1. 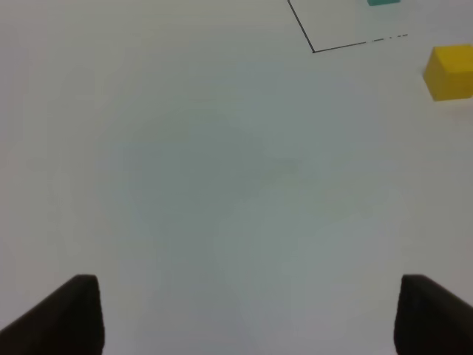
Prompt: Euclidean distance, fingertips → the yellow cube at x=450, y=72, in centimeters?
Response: 42.6

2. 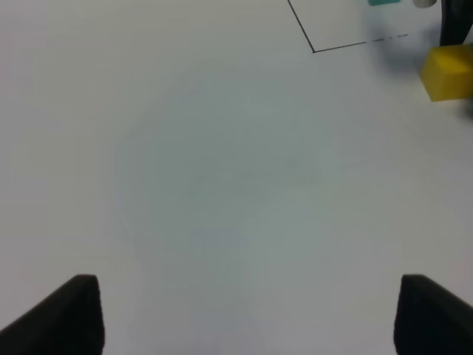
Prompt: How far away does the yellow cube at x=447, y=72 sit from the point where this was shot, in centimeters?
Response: 46.7

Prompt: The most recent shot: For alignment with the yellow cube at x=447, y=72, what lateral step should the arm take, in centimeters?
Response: right: 21.2

